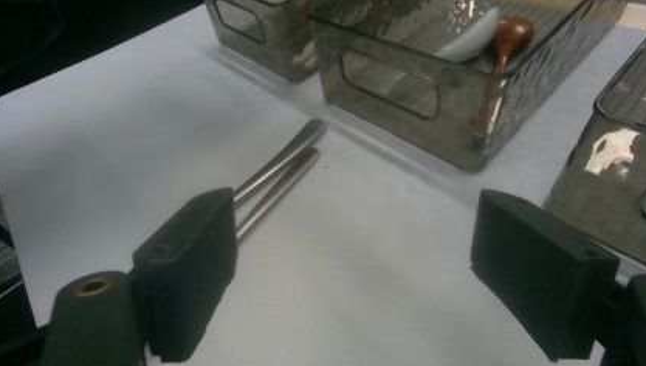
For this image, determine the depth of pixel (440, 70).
~18.8 centimeters
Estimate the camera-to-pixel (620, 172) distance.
~15.0 centimeters
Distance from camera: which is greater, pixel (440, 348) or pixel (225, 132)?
Pixel (225, 132)
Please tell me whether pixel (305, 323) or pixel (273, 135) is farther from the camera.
Pixel (273, 135)
